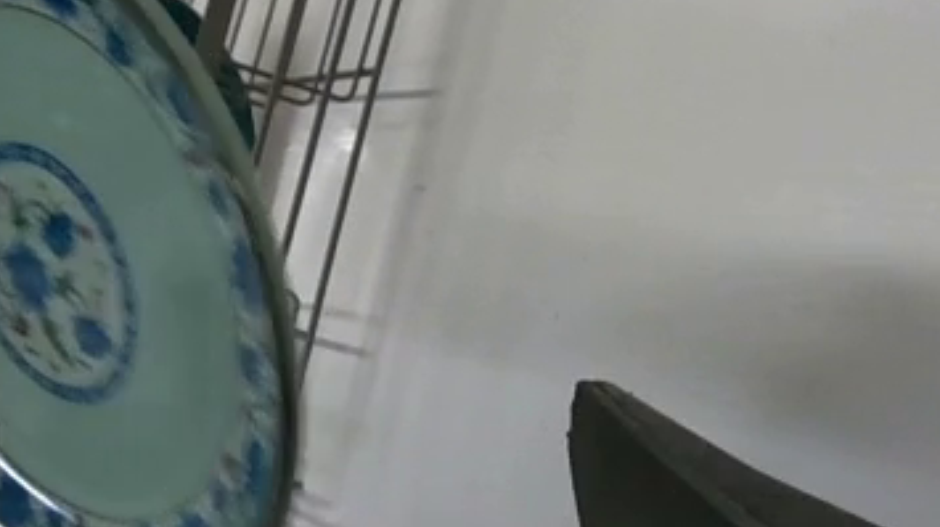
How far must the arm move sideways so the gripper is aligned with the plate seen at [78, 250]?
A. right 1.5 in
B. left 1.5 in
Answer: B
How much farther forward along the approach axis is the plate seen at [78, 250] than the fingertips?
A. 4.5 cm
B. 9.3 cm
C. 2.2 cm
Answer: A
